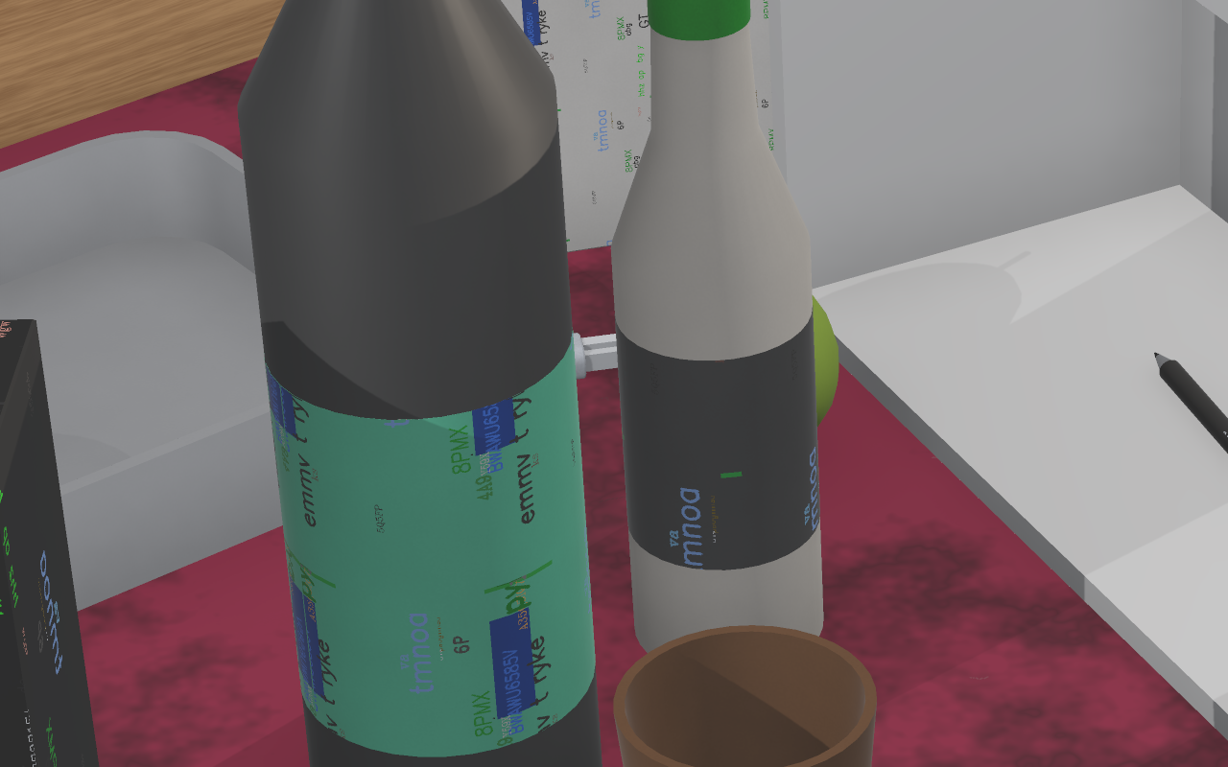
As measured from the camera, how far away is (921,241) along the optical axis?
1.572 meters

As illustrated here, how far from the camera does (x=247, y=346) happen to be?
156.1 centimetres

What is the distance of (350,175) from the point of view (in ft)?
3.886

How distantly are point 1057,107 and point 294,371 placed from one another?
0.430 m

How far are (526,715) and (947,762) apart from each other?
13.7 cm

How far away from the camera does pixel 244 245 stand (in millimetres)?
1604

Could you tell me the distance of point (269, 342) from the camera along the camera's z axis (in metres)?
1.241

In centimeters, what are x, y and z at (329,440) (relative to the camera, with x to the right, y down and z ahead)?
(-7.9, 1.6, 123.5)

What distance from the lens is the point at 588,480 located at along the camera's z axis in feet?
4.854

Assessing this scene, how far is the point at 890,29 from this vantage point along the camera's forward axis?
152.4 centimetres

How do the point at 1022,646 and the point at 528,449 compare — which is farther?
the point at 1022,646

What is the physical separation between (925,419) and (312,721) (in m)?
0.276

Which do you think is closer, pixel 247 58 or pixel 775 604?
pixel 775 604

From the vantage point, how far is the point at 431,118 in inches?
46.58

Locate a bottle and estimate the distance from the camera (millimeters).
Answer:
[715, 349], 1316 millimeters

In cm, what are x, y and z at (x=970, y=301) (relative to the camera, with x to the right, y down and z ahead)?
(12.5, -2.9, 154.8)

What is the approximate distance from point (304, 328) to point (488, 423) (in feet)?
0.189
